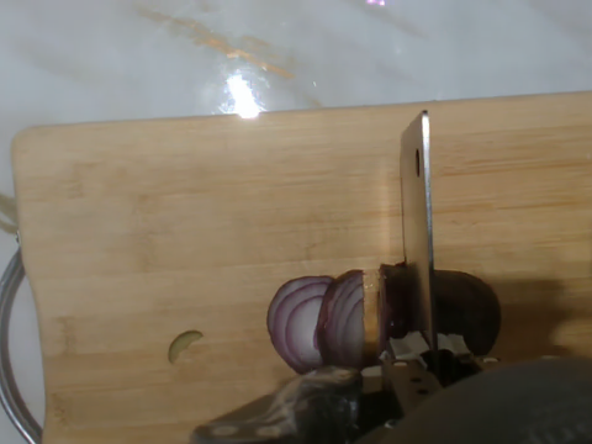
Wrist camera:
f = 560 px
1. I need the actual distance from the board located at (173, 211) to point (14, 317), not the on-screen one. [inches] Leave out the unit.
4.3
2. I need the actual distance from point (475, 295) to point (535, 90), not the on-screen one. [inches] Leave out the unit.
4.8
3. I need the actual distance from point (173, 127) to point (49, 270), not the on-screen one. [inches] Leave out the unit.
3.8
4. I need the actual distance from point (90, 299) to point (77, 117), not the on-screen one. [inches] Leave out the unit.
3.9
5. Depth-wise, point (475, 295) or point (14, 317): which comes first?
point (475, 295)
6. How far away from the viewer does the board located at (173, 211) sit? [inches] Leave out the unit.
11.5
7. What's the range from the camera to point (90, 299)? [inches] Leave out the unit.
11.7
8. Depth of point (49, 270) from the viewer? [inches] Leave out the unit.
11.7
